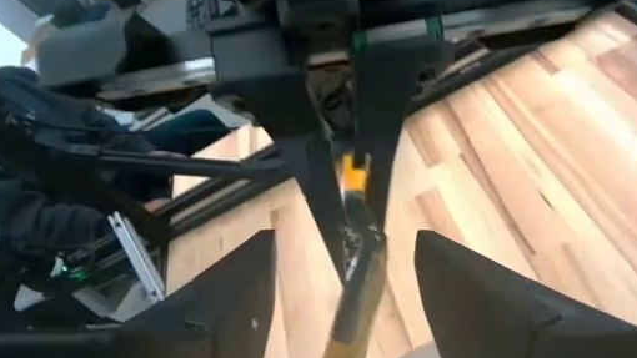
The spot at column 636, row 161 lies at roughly 399mm from the camera.
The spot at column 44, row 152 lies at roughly 505mm from the camera.
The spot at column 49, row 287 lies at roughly 721mm from the camera.
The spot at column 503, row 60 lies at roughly 546mm from the camera.
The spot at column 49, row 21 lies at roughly 4010mm from the camera.
